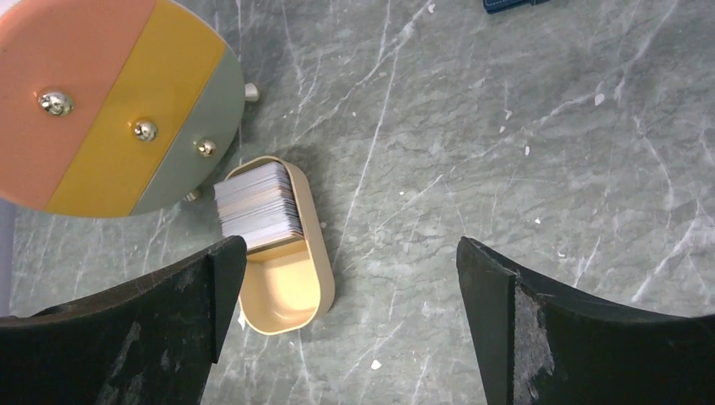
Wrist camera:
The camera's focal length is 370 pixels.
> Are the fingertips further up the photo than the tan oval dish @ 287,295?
yes
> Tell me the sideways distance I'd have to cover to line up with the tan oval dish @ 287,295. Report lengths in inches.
left by 3.3 in
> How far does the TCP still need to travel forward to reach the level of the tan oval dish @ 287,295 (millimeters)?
around 108 mm
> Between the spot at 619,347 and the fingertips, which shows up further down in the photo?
the spot at 619,347
